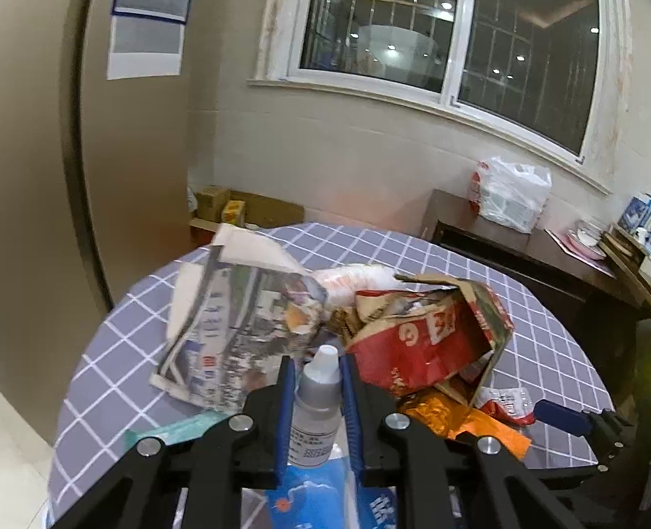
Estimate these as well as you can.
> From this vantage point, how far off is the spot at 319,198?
130.0 centimeters
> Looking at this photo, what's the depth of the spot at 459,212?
90.0 centimeters
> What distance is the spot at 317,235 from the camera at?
41.6 centimeters
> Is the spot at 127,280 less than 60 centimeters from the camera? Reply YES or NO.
NO
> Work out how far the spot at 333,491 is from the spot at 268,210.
131.4 centimeters
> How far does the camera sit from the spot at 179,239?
105.7 centimeters
